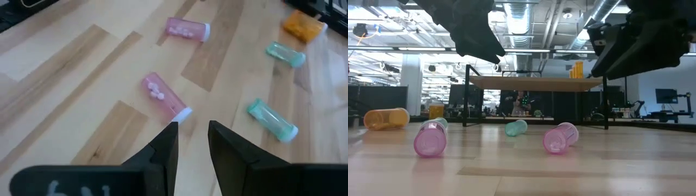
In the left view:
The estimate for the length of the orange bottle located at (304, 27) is 71 millimetres.
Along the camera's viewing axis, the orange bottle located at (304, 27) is 360 millimetres out.
